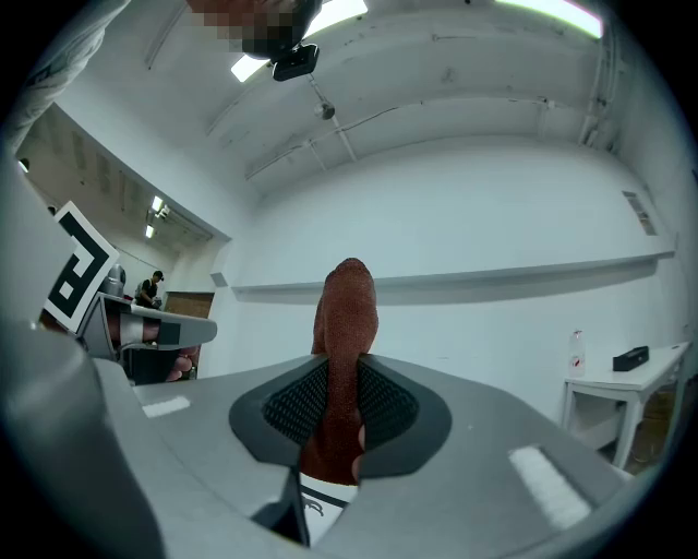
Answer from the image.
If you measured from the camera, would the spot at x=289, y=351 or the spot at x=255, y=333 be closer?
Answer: the spot at x=289, y=351
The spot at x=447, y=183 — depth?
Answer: 110 centimeters
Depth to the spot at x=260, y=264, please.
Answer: 165 centimeters
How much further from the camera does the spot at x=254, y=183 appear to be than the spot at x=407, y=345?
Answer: 115 centimeters
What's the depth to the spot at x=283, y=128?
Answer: 151 centimeters
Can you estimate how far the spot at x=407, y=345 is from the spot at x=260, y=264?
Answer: 160 centimeters
